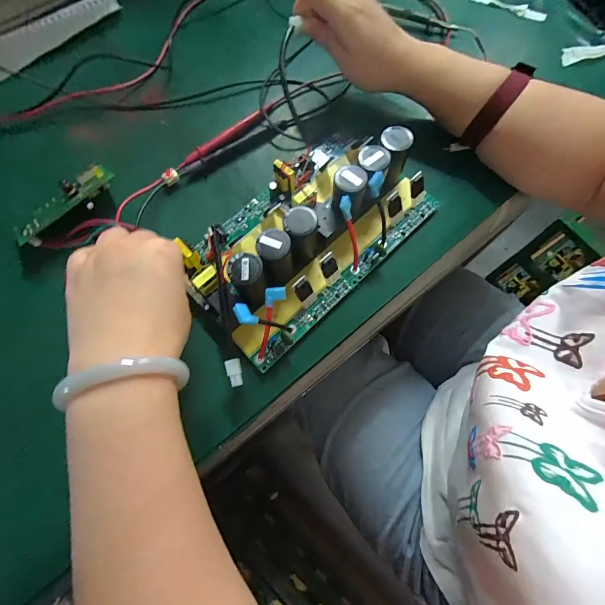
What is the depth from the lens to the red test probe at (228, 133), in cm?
36.0
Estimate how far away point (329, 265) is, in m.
0.274
